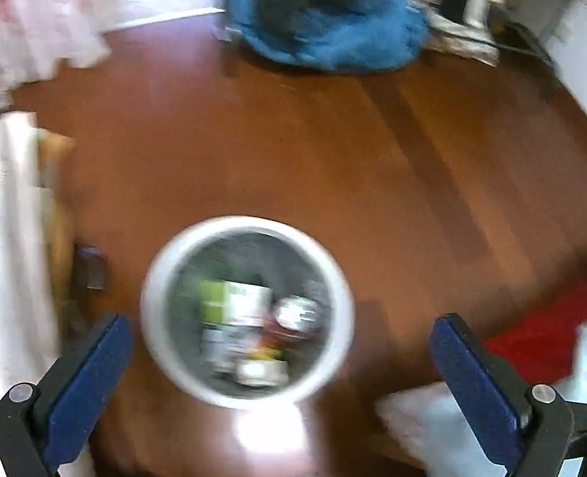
The z-distance from the camera to point [168, 186] is 78.5cm.
Measured from the camera, point [82, 178] is 75.4cm away.
The distance of point [52, 273] from point [350, 463] is about 62.5cm.
Looking through the camera, point [33, 137] is about 34.5cm away.
Point [256, 142] lies at a distance from point [33, 137] of about 58.8cm.
From the viewpoint of this photo, point [256, 142] is 87.3cm away.
